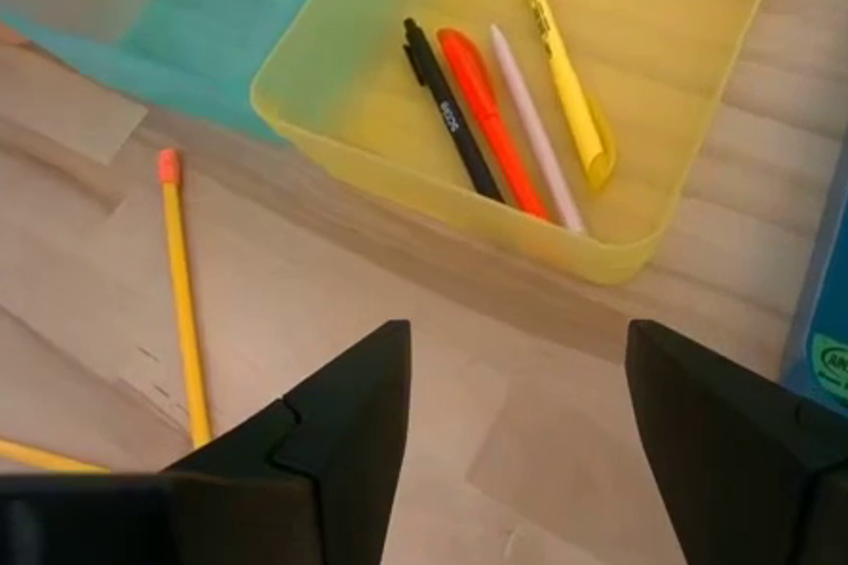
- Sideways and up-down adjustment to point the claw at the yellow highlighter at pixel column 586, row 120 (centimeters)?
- Approximately 4.3 centimeters to the right and 0.3 centimeters up.
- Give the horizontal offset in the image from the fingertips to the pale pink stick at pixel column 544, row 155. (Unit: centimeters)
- 2.3 centimeters to the right, more or less.
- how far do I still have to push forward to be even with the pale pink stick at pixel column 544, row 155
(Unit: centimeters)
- The pale pink stick at pixel column 544, row 155 is 19.7 centimeters ahead.
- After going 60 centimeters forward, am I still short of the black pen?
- no
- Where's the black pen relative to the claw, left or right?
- Left, as far as I can tell.
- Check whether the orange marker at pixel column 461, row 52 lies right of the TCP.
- no
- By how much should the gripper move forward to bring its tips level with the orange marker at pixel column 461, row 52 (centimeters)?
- 24.5 centimeters or so.
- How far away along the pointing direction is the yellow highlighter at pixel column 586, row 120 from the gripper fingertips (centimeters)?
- The yellow highlighter at pixel column 586, row 120: 20.3 centimeters.
